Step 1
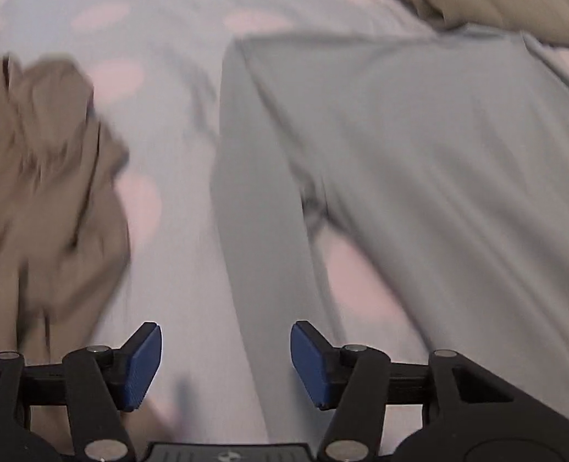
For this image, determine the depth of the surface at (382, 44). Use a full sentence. The estimated depth of the surface at (382, 44) from the camera is 15.3in.
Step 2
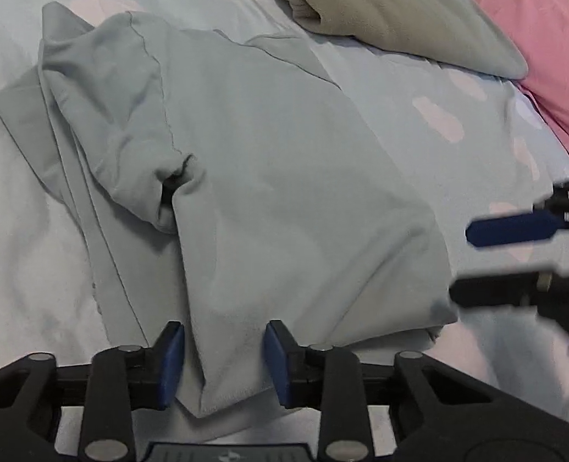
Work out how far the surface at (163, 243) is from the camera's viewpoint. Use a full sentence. The surface at (163, 243) lies at roughly 7.4in from the camera.
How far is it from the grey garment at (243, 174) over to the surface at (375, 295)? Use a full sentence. The vector from the grey garment at (243, 174) to the surface at (375, 295) has a length of 3.8in.
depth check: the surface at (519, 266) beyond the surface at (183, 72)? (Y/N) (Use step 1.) N
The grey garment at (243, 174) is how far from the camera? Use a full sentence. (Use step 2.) The range from the camera to the grey garment at (243, 174) is 8.6in.
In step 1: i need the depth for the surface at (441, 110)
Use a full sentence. Seen from the camera, the surface at (441, 110) lies at a depth of 13.1in.
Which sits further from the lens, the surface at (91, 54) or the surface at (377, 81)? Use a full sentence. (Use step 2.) Between the surface at (377, 81) and the surface at (91, 54), the greater distance from the camera belongs to the surface at (377, 81).
